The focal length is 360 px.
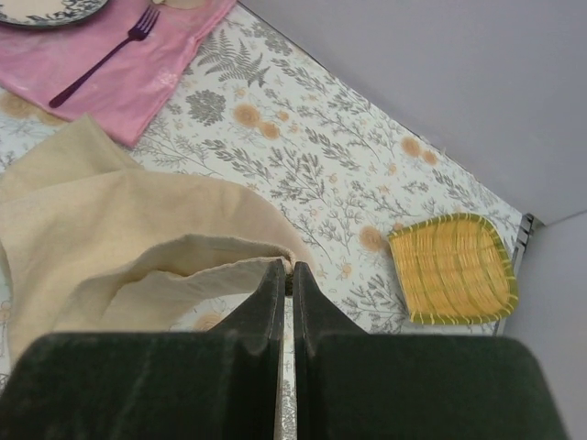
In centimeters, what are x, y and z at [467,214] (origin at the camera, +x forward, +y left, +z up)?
(57.0, -27.6, 1.4)

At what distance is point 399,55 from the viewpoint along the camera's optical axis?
1.857 ft

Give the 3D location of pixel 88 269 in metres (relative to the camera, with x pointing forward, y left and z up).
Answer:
(0.394, 0.226, -0.050)

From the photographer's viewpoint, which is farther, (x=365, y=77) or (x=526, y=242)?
(x=526, y=242)

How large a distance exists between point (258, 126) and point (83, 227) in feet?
0.903

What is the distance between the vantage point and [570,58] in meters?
0.462

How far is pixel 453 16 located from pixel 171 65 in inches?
15.64

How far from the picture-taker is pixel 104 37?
49.9 centimetres

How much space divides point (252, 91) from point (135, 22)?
0.195 metres

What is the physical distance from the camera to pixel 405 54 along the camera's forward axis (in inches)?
22.06

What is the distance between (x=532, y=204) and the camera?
0.658 m

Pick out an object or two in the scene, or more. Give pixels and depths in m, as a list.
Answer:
- purple fork (105, 57): 0.490 m
- yellow woven tray (454, 268): 0.563 m

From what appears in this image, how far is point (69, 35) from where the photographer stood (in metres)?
0.479

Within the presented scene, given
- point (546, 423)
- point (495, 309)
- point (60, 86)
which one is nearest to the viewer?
point (546, 423)

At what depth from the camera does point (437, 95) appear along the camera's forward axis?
23.15 inches

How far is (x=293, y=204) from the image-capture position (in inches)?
20.28

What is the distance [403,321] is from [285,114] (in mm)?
357

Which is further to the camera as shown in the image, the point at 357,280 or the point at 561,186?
the point at 561,186
